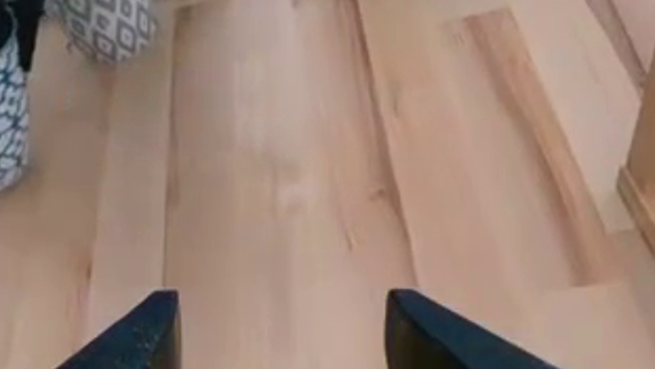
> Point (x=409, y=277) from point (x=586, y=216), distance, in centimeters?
roughly 9.0 cm
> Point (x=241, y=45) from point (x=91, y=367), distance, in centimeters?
roughly 42.7 cm
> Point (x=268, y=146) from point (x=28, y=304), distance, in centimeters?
roughly 16.9 cm
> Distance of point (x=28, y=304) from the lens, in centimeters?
roughly 37.4 cm
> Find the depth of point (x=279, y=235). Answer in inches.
roughly 14.6 in
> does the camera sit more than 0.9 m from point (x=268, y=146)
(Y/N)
N
